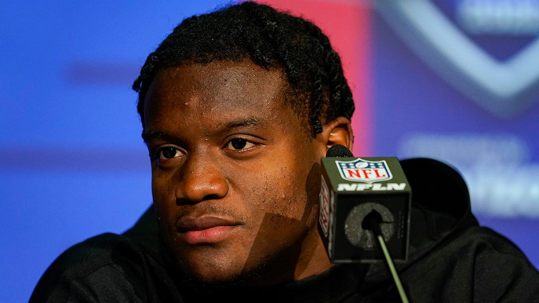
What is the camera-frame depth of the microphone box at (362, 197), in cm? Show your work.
Opposite edges: (342, 145), (342, 262)
Actual span across the view: about 9.2 cm
Apparent span = 262 - 145 = 117 px
Focal length: about 6470 px
Distance from the camera = focal length * actual span / apparent span = 6470 * 9.2 / 117 = 508.8 cm
